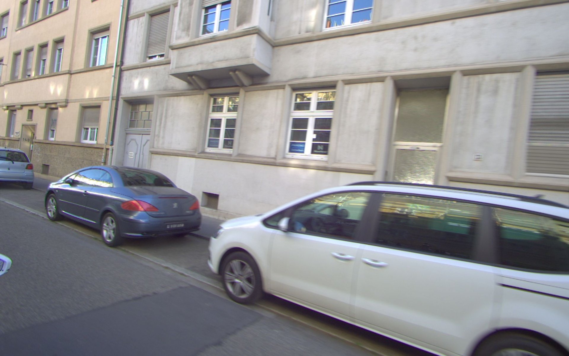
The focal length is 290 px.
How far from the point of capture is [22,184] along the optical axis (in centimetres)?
1150

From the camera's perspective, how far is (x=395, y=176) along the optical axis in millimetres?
7131

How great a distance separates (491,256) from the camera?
2.48 m

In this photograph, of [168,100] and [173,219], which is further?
[168,100]

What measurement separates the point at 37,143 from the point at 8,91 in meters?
6.05

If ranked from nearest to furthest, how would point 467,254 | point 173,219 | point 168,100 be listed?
point 467,254
point 173,219
point 168,100

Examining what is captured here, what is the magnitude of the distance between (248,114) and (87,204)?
4805mm

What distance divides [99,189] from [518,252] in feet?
21.7

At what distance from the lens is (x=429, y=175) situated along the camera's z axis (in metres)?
6.76

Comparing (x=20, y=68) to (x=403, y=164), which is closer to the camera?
(x=403, y=164)

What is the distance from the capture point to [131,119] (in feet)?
41.3

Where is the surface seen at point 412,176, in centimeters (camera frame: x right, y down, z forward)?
(300, -21, 695)

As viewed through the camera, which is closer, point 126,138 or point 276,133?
point 276,133

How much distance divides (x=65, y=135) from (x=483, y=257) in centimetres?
1813

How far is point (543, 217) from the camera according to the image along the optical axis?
2399mm

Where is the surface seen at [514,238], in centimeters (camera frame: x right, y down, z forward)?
(189, 41, 242)

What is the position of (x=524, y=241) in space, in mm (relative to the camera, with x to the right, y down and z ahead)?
(1959, 436, 2405)

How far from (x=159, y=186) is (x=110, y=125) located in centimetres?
858

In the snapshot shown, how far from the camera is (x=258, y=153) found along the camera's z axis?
8.62 m

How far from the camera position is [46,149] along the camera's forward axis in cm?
1584

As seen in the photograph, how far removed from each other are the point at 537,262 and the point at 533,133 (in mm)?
4393

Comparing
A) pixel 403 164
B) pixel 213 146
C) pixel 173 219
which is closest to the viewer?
pixel 173 219

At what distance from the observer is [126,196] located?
17.5ft
